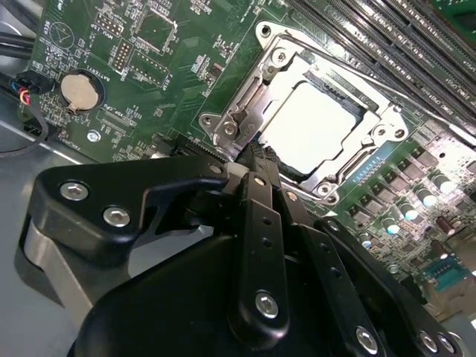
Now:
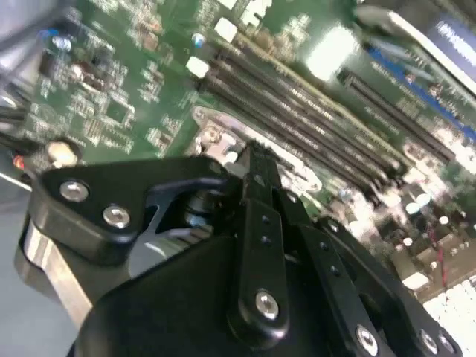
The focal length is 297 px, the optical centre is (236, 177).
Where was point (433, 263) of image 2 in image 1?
out of view
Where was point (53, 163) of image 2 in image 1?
[68, 107]
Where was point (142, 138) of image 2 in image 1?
[184, 68]
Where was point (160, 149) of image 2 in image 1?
[207, 84]
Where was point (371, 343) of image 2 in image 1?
on the gripper
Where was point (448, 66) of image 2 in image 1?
out of view
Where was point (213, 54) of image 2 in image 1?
out of view
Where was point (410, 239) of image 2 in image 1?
out of view
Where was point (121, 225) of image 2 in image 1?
on the gripper
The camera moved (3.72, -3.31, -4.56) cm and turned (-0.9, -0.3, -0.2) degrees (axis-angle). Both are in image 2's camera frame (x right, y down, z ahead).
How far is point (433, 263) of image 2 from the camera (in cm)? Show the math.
Match in image 1: out of view, so can't triangulate
Depth ≈ 22.2 cm
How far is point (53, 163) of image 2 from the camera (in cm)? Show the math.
Match in image 1: (68, 107)
Lens distortion: small
Corrected for the turn = (68, 107) rotated by (0.9, 0.3, 0.2) degrees = (70, 102)
Parallax in y = 102 − 163 = -61 px
Pixels from centre = 102 − 177 = -75 px
Depth = (focal length × move down − pixels from centre × move ahead) / parallax = (297 × (-3.31) − (-75) × (-4.56)) / (-61) = (-983.07 − 342) / (-61) = -1325.07 / (-61) = 21.7 cm
